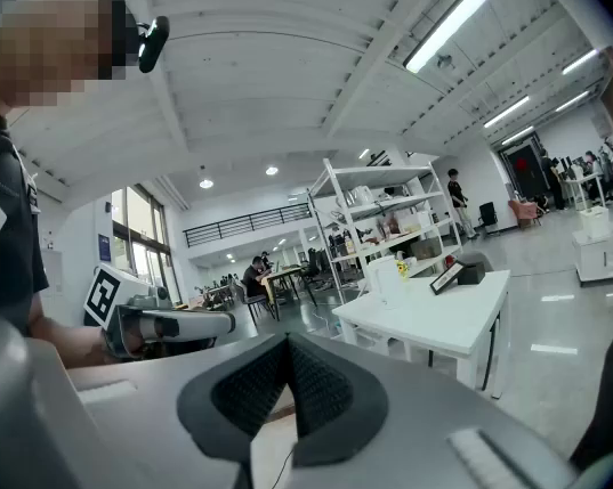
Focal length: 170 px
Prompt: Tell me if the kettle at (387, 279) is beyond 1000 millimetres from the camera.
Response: No

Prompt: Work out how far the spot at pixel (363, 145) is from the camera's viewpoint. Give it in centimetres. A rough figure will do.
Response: Roughly 268 centimetres

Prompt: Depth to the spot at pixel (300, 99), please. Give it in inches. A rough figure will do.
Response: Roughly 67 inches

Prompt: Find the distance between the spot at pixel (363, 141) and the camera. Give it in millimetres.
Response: Roughly 2628 millimetres

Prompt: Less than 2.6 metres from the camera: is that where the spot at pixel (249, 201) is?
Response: No

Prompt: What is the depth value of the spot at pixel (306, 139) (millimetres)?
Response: Roughly 2231 millimetres

